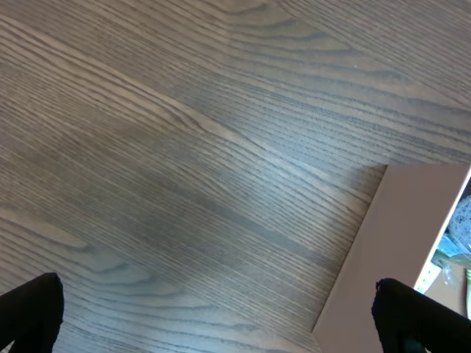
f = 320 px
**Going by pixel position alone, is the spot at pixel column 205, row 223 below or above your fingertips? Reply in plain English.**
In the 2D image, the spot at pixel column 205, row 223 is above the fingertips.

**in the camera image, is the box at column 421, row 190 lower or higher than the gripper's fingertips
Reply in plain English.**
The box at column 421, row 190 is higher in the camera image.

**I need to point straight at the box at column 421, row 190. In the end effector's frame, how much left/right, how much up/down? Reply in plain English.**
Go 15.5 centimeters right and 4.4 centimeters down.

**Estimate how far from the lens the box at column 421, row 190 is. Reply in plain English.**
24.4 centimeters or so.

